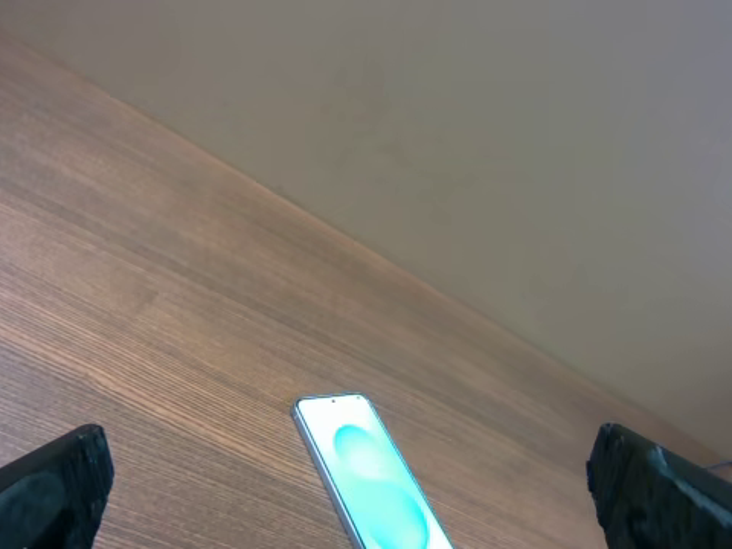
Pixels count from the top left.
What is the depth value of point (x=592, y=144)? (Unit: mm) 569 mm
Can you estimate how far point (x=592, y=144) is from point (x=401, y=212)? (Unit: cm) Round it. 23 cm
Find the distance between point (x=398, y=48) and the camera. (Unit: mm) 529 mm
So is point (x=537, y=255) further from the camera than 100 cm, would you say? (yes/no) No
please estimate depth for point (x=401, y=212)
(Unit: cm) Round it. 62 cm
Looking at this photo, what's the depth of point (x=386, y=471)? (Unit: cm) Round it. 34 cm
